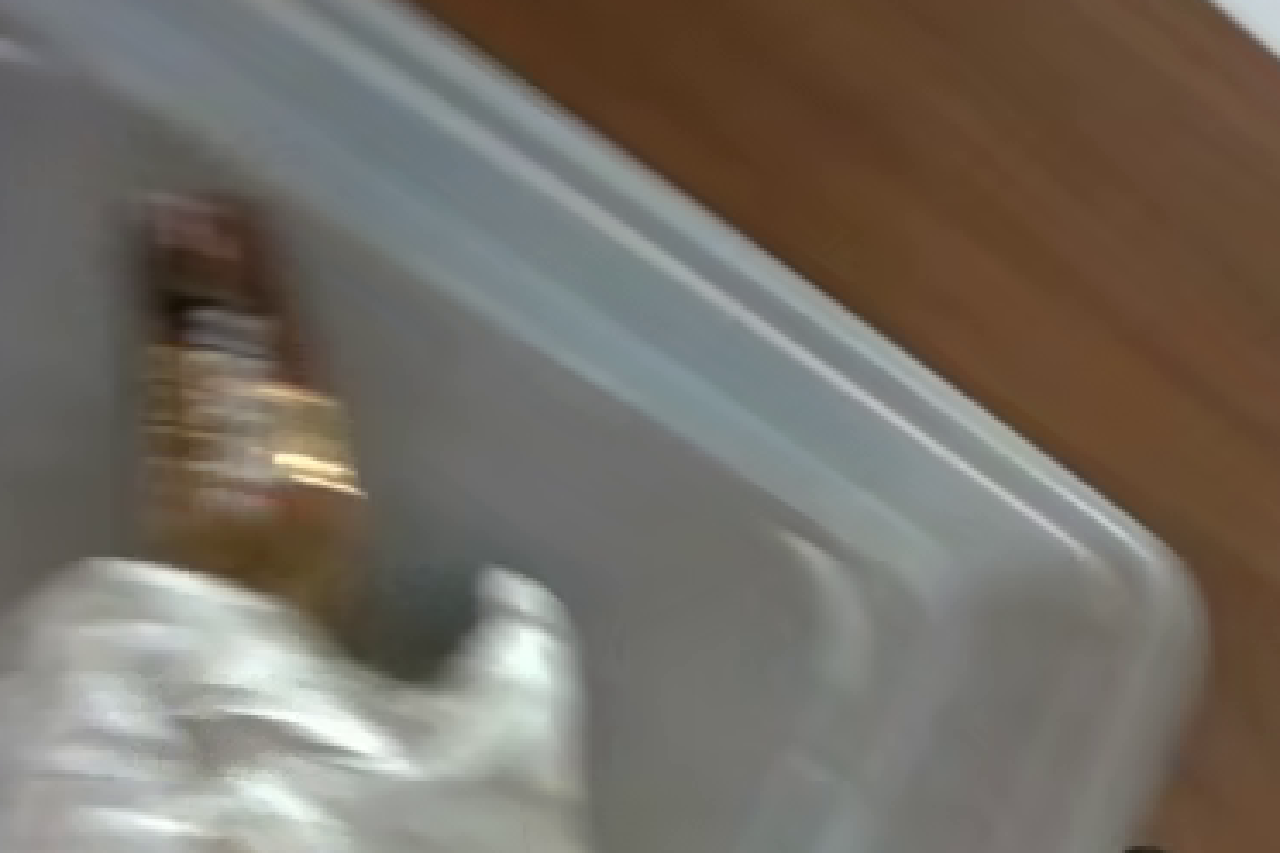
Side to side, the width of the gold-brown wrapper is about 4.2 cm.
